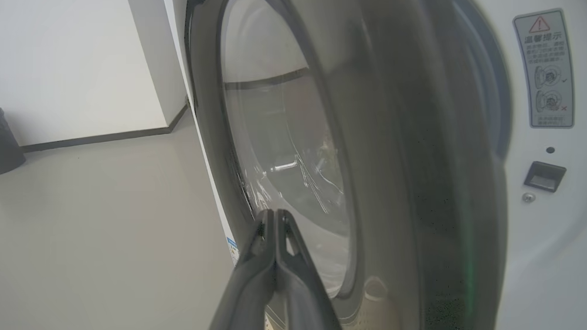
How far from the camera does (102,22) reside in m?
1.144

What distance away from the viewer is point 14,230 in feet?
3.010

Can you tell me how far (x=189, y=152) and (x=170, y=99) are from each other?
0.359 m

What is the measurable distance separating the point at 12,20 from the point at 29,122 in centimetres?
47.0

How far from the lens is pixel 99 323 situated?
1.994ft

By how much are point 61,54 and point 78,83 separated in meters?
0.135

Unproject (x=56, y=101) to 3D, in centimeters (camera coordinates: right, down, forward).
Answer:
(-114.1, -31.0, 125.5)

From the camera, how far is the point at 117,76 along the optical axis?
126.2 cm

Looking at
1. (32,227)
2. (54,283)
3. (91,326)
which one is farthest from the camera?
(32,227)

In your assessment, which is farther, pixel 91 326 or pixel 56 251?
pixel 56 251

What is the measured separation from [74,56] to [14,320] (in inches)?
42.75

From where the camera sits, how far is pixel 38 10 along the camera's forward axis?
106.8 centimetres

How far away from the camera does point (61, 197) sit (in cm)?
109.6

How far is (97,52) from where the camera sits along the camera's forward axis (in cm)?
119.6

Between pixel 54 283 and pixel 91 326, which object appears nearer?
pixel 91 326

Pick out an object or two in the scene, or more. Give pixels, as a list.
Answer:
- washing machine door (390, 137)

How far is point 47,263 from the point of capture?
0.780 meters

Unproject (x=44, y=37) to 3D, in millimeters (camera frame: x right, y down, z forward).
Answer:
(-1077, -558, 1119)
